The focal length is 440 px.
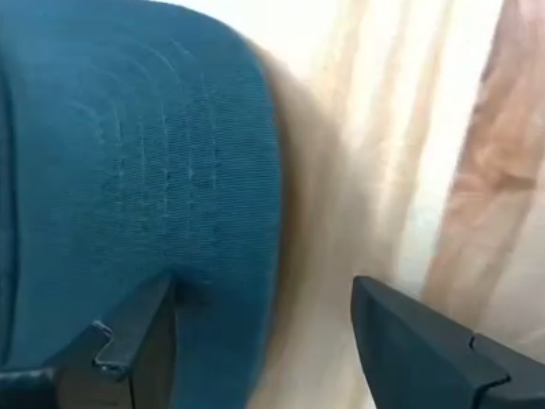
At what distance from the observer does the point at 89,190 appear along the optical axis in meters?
0.128

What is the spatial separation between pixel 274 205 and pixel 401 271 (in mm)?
39

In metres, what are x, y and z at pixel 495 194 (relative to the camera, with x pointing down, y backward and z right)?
(-0.002, -0.106, 0.052)

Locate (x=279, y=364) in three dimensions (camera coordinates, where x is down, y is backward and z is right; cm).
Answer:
(4.9, -13.3, 0.2)

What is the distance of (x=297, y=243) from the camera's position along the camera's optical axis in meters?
0.129

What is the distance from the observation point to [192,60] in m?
0.130

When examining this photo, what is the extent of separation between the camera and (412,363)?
76 millimetres

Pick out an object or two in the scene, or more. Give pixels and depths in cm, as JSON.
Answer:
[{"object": "brim", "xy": [149, 150], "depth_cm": 12.8}]

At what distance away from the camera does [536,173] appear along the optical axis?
0.102m

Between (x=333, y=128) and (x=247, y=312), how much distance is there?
0.193 ft

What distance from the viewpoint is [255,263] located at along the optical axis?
129mm

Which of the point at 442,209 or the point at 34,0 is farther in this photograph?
the point at 34,0

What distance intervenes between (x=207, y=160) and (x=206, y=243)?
0.024 metres

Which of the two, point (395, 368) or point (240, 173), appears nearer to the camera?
point (395, 368)

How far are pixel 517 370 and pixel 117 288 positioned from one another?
10.4 centimetres

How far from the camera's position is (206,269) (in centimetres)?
12.8

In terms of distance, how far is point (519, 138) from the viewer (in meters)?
0.102

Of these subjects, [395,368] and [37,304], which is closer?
[395,368]
